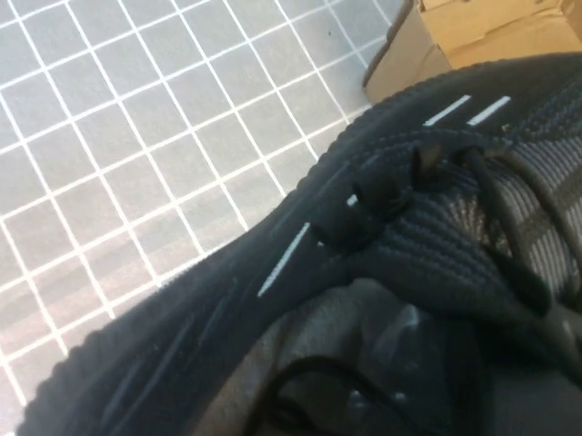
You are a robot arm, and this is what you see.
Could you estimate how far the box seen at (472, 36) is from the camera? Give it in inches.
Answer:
18.2 in.
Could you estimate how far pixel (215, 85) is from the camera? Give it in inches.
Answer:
17.6 in.
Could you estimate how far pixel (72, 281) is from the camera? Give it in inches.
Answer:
15.9 in.
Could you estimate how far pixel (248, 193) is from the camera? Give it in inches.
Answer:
17.0 in.
